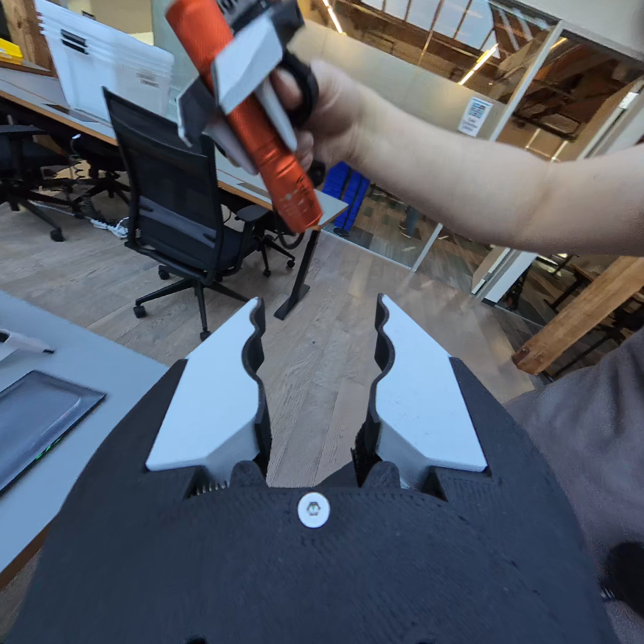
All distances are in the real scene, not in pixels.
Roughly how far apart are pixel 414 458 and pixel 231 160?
21.0 centimetres

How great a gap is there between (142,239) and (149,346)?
0.54 m

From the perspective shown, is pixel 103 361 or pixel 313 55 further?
pixel 313 55

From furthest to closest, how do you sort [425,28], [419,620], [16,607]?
1. [425,28]
2. [16,607]
3. [419,620]

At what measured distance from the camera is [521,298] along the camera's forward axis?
4335 mm

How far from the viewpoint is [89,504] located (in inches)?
2.16

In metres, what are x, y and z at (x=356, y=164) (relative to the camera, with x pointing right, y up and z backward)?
(0.035, 0.159, -0.273)

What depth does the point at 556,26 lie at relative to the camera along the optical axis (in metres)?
2.24

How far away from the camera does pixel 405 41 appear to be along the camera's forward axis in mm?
2631

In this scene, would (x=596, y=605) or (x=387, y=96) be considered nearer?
(x=596, y=605)

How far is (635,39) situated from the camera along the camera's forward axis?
2.17 m

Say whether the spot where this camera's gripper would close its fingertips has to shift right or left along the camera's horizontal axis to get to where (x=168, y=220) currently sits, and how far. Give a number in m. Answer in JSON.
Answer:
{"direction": "left", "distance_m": 0.718}

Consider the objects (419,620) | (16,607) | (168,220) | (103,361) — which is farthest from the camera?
(168,220)

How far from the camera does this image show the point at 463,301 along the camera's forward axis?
3371 millimetres

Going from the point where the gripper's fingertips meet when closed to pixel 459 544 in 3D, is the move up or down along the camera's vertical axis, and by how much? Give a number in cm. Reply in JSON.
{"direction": "down", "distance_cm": 5.2}

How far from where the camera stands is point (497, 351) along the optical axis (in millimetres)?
2639

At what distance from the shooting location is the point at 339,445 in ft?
4.33

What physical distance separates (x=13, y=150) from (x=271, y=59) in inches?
85.45

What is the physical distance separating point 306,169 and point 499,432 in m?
0.24

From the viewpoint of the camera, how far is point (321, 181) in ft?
0.86

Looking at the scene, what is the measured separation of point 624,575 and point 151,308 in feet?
6.11

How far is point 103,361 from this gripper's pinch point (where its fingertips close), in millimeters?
488

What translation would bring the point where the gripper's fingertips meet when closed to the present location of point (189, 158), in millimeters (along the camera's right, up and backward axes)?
(-470, 566, -806)

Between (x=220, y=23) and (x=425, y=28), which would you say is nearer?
(x=220, y=23)

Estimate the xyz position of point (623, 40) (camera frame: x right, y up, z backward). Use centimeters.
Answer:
(245.0, 228.7, -219.4)

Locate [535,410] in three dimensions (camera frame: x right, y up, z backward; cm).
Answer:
(19.0, -7.8, -24.0)

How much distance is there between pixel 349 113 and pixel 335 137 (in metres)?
0.02
